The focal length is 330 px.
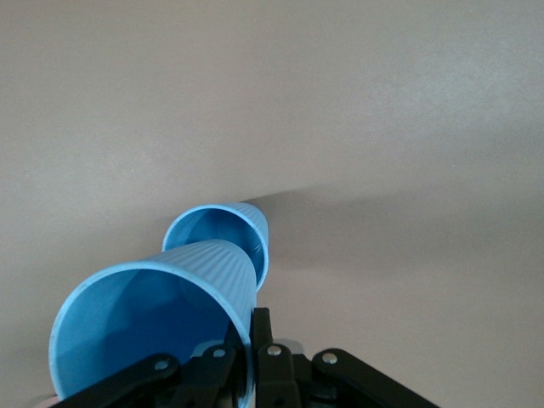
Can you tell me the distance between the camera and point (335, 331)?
360mm

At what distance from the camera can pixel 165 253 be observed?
0.521 feet

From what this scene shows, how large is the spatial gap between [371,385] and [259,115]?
278 millimetres

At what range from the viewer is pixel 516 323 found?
334mm

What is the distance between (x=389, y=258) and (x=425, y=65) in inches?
7.49

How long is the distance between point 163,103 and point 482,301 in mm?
386

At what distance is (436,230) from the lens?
329mm

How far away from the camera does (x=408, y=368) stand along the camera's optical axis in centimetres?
35.7

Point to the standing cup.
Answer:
(223,237)

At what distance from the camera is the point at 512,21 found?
291 millimetres

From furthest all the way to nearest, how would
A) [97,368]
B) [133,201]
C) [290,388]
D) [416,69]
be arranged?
[133,201] > [416,69] > [97,368] > [290,388]

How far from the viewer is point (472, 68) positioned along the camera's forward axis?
0.987ft

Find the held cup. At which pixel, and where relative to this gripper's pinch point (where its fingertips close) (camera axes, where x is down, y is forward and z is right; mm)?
(152, 331), offset (12, 23, -59)

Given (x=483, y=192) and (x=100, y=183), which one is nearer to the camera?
(x=483, y=192)

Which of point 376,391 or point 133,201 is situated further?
point 133,201

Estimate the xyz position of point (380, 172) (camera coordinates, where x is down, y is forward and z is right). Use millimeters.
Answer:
(-33, 326, 105)

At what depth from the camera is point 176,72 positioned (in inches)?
13.06

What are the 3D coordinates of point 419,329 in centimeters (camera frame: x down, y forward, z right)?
(13.2, 34.8, 15.5)

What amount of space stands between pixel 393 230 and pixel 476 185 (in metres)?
0.089
